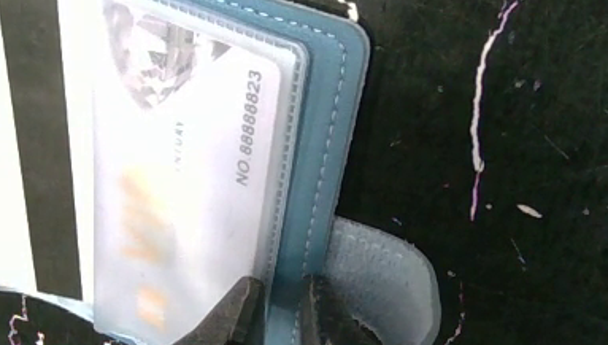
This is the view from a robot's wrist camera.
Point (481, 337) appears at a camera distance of 5 inches.
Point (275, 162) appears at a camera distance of 5 inches.
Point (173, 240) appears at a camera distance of 6 inches.
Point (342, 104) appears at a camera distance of 5 inches.
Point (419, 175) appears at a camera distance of 5 inches.
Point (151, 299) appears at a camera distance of 7 inches.
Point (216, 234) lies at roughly 6 inches from the camera.
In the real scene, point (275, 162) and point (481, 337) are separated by 2 inches, point to point.
